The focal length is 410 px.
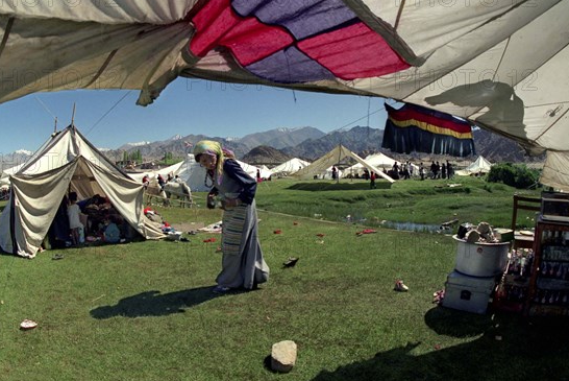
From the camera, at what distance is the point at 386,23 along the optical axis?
2437 millimetres

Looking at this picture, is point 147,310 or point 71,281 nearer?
point 147,310

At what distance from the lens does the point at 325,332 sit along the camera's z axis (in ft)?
14.8

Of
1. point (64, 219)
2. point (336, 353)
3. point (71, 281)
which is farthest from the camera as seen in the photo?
point (64, 219)

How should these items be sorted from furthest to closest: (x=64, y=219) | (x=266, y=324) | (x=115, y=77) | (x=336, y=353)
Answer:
(x=64, y=219), (x=266, y=324), (x=336, y=353), (x=115, y=77)

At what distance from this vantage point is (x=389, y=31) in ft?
8.22

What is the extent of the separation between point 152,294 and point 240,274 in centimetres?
131

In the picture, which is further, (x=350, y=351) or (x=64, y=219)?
(x=64, y=219)

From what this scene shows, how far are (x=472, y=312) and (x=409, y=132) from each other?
14.1 ft

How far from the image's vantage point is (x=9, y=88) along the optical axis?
2058 mm

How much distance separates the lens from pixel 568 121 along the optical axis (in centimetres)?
436

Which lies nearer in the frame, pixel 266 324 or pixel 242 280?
pixel 266 324

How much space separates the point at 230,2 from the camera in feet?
7.58

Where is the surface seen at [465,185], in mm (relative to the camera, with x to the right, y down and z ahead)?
(11280, -323, 25638)

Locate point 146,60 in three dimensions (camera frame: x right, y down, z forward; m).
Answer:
(-0.85, -0.80, 2.54)

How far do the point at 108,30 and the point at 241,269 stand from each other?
174 inches

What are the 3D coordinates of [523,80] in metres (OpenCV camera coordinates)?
(2.16, -0.99, 3.72)

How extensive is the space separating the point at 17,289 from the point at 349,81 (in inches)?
241

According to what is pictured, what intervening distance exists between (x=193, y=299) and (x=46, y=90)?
3739mm

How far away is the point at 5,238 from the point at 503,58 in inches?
407

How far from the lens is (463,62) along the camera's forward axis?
10.5ft

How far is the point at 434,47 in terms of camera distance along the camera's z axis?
9.20 ft

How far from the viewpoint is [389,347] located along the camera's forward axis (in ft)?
13.5
